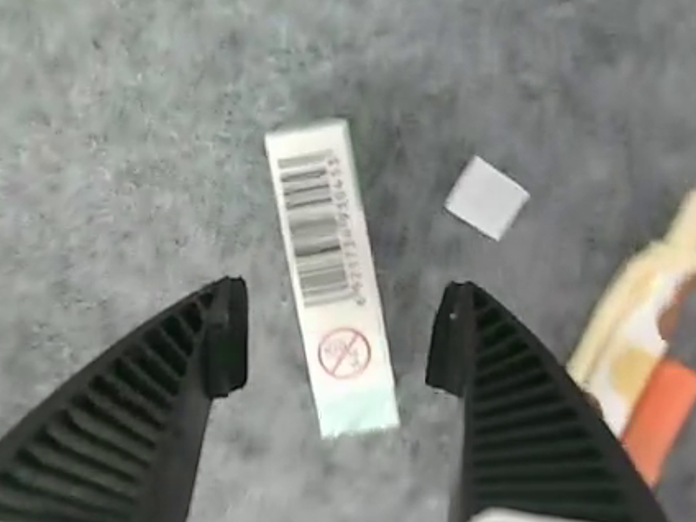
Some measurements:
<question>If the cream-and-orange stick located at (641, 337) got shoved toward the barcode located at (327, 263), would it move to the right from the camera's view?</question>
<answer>No</answer>
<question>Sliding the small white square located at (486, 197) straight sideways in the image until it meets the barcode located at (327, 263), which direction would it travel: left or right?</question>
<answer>Left</answer>
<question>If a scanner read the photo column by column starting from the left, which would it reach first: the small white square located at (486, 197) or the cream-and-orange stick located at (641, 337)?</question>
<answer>The small white square</answer>
